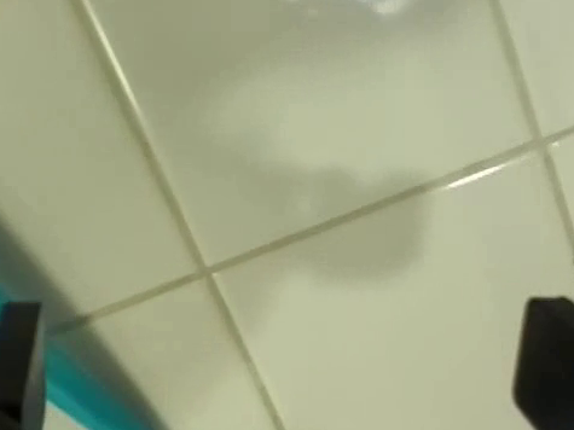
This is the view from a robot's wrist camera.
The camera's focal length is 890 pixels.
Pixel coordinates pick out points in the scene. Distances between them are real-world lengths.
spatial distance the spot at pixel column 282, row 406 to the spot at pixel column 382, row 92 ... 116 millimetres.
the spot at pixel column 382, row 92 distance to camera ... 280 millimetres.
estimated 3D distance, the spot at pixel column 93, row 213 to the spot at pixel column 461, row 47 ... 123 millimetres.
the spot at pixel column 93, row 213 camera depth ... 283 millimetres.
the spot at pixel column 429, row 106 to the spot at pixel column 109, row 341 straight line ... 130 millimetres.
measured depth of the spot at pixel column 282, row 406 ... 318 millimetres.
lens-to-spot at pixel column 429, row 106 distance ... 284 millimetres.
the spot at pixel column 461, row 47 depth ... 278 millimetres.
